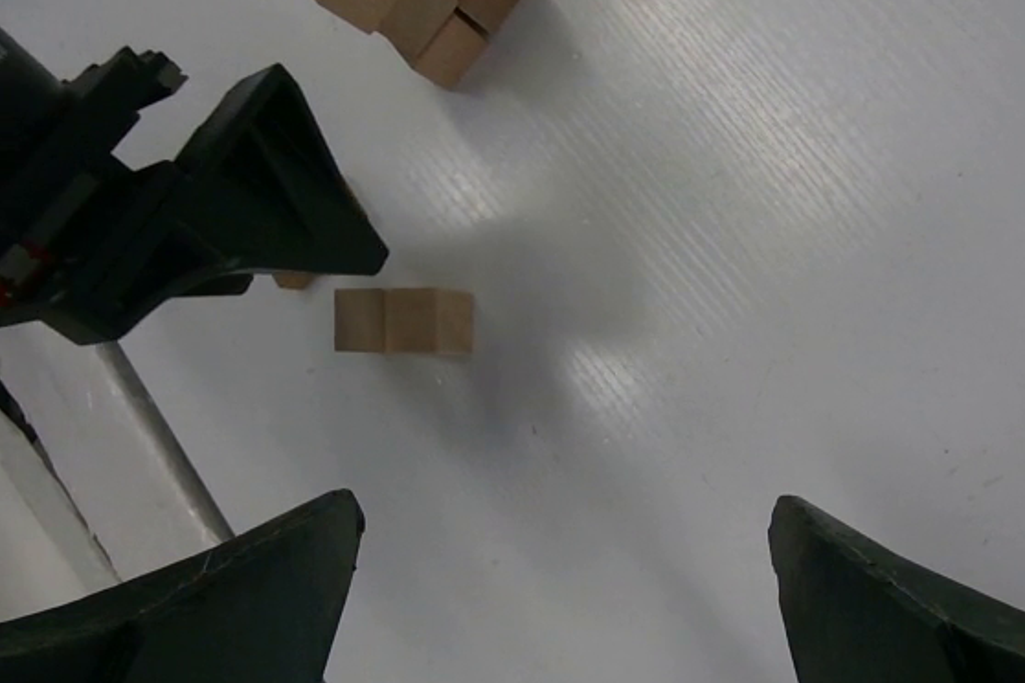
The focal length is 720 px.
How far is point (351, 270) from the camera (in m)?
0.260
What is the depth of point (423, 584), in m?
0.370
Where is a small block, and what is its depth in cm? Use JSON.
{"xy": [460, 43], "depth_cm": 32.2}
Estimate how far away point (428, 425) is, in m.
0.362
